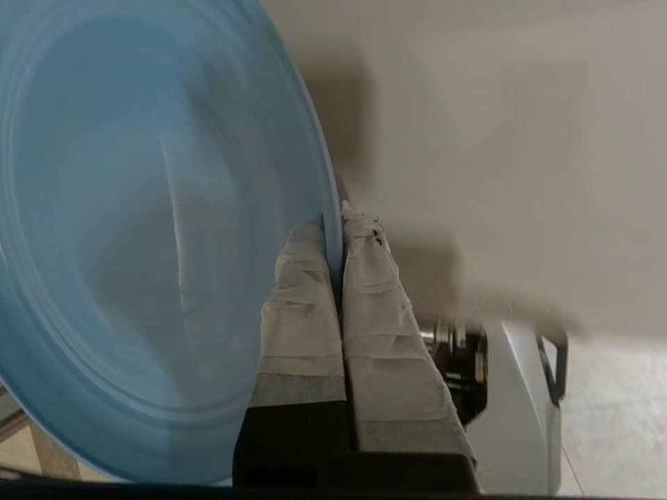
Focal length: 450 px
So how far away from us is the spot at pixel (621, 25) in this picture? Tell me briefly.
It's about 138 millimetres away.
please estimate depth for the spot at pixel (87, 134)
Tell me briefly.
173 millimetres from the camera.
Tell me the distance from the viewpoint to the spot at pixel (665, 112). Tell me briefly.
The camera is 140 millimetres from the spot at pixel (665, 112).
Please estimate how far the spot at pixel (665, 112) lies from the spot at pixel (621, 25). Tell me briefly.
About 29 millimetres.
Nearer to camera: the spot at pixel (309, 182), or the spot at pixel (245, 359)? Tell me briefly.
The spot at pixel (309, 182) sits closer.
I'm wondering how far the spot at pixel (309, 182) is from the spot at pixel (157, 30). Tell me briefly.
Around 77 millimetres.
